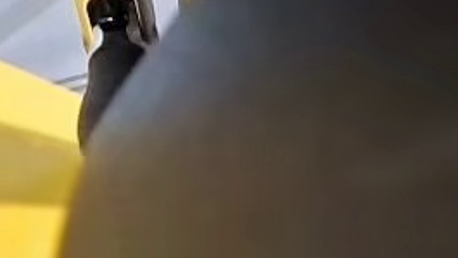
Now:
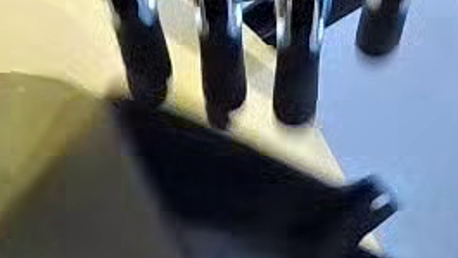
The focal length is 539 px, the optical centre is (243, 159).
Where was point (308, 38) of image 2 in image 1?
moved
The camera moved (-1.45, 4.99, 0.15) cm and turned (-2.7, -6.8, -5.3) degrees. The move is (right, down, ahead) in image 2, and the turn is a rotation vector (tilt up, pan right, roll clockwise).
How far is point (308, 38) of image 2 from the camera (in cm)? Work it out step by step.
Same point in image 1: it moved, so can't triangulate
Estimated depth ≈ 15.5 cm
